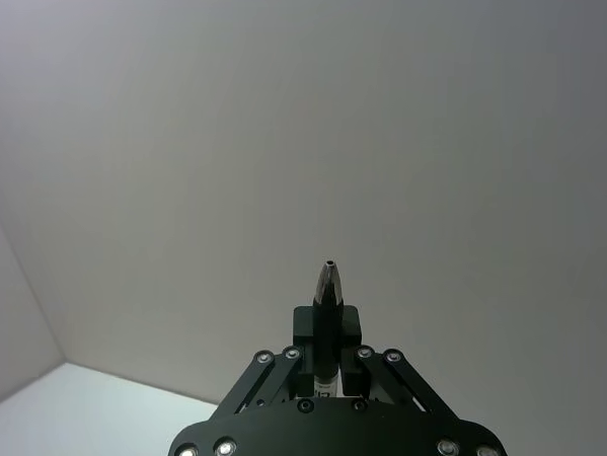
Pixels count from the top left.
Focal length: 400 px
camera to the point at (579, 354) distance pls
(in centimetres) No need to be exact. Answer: 28
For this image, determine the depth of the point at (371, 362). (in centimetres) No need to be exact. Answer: 15
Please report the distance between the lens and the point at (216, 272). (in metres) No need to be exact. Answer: 0.47
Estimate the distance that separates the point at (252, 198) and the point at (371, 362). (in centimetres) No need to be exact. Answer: 27
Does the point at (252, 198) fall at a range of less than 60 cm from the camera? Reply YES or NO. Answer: YES
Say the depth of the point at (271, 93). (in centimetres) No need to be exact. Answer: 34
